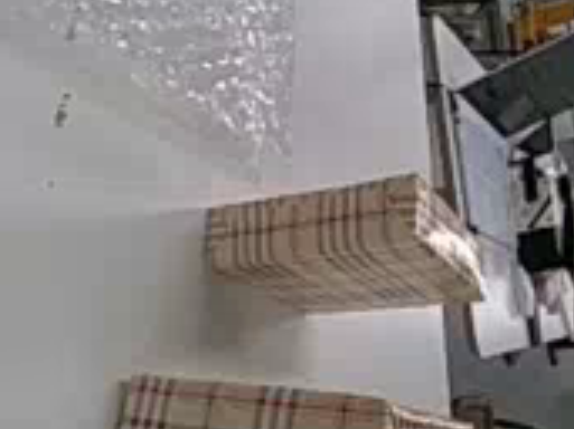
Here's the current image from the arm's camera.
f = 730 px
From the camera's viewpoint, the farther of the spot at (317, 229) and the spot at (357, 383) is the spot at (357, 383).
Out of the spot at (542, 222) and the spot at (377, 108), closest to the camera is the spot at (377, 108).
From the camera's viewpoint, the closer of the spot at (68, 98) and the spot at (1, 320) is the spot at (1, 320).
